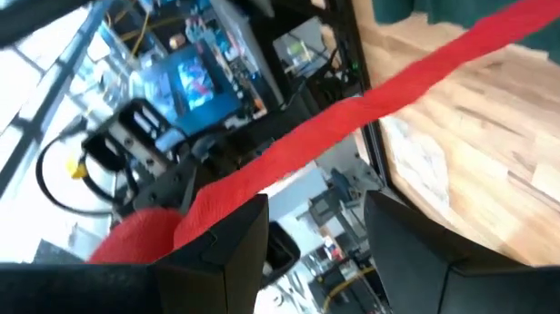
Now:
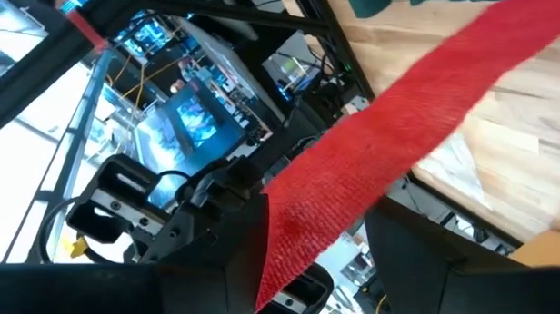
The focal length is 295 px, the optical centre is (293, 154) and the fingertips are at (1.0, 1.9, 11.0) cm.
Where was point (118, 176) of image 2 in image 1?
[134, 115]
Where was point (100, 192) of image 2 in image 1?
[118, 126]
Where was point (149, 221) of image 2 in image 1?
[154, 163]
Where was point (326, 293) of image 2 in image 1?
[292, 262]
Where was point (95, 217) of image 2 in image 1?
[104, 148]
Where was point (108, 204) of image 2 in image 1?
[122, 139]
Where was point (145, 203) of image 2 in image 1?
[152, 146]
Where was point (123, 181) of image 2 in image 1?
[137, 121]
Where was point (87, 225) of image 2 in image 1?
[98, 153]
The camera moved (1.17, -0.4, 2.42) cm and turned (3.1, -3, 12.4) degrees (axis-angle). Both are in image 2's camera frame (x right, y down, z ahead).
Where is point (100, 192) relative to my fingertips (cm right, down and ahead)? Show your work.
In image 1: (118, 126)
Lens distortion: small
With the camera's turn undone = (118, 126) rotated by (-3.1, 3, -12.4) degrees = (138, 178)
Parallax in x = 138 - 100 = 38 px
Pixels from centre = 138 - 293 = -155 px
Depth = (focal length * move right - pixels from centre * move ahead) / parallax = (295 * 1.17 - (-155) * 2.42) / 38 = (345.15 - (-375.1)) / 38 = 720.25 / 38 = 19.0 cm
Right of the camera: about -12.6 cm
Down from the camera: about 2.5 cm
Offset = (right, down, depth) - fingertips = (-12.6, 2.5, 19.0) - (1.0, 1.9, 11.0) = (-13.6, 0.6, 8.0) cm
Between the fingers? no
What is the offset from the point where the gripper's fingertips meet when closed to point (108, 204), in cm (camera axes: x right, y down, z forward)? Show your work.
In image 1: (122, 139)
Lens distortion: small
With the camera's turn undone = (122, 139) rotated by (-3.1, 3, -12.4) degrees = (144, 190)
Parallax in x = 144 - 108 = 36 px
Pixels from centre = 144 - 293 = -149 px
Depth = (focal length * move right - pixels from centre * move ahead) / parallax = (295 * 1.17 - (-149) * 2.42) / 36 = (345.15 - (-360.58)) / 36 = 705.73 / 36 = 19.6 cm
Right of the camera = (x - centre x) * depth / focal length = (108 - 293) * 19.6 / 295 = -12.3 cm
Down from the camera = (y - centre y) * depth / focal length = (204 - 154) * 19.6 / 295 = 3.3 cm
Offset = (right, down, depth) - fingertips = (-12.3, 3.3, 19.6) - (1.0, 1.9, 11.0) = (-13.3, 1.4, 8.6) cm
Between the fingers? no
